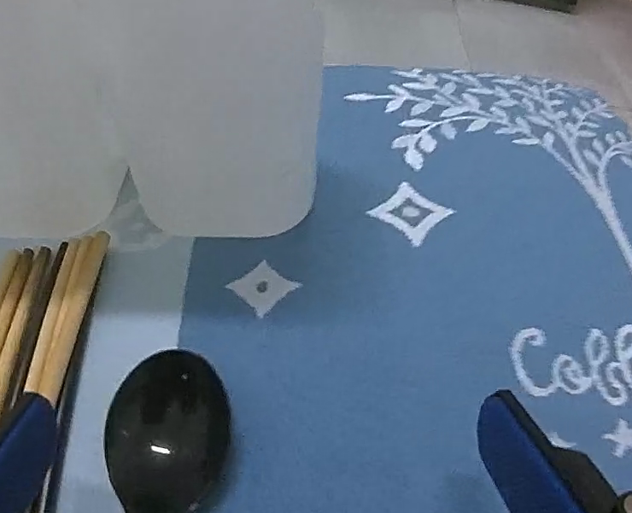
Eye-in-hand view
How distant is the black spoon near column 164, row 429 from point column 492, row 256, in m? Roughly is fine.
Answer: Best guess: 0.13 m.
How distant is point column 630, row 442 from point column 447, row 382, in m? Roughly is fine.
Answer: Best guess: 0.07 m.
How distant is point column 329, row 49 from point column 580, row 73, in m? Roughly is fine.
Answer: Best guess: 0.75 m.
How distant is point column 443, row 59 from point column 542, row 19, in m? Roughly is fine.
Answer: Best guess: 0.62 m.
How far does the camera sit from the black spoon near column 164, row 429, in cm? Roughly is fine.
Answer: Close to 12 cm.
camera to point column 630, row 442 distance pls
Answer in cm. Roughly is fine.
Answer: It's roughly 14 cm from the lens.
